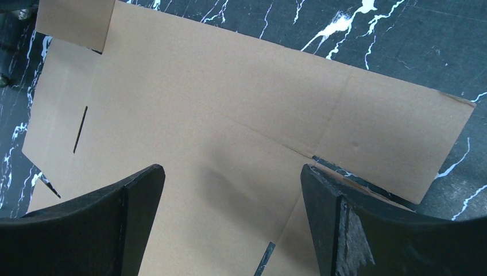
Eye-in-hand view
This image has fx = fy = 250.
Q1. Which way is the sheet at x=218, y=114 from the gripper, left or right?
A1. Left

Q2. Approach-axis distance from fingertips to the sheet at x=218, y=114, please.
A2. Approximately 56 mm

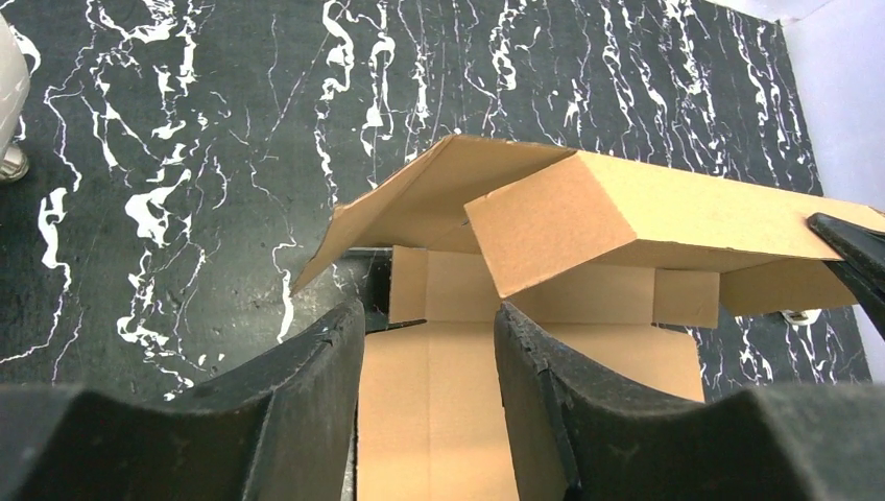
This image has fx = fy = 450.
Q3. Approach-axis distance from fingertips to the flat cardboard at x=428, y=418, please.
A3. Approximately 45 mm

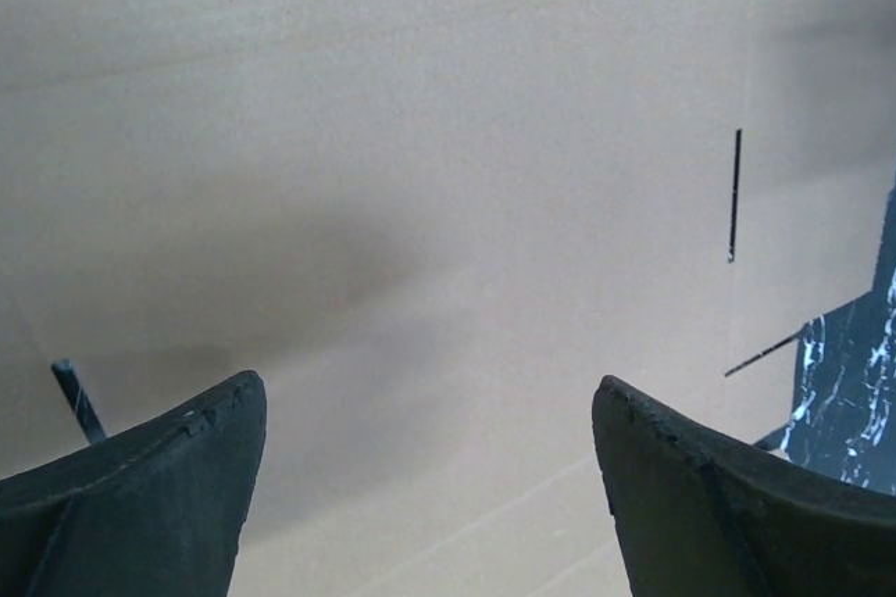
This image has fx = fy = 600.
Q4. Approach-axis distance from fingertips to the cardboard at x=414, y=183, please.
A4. Approximately 62 mm

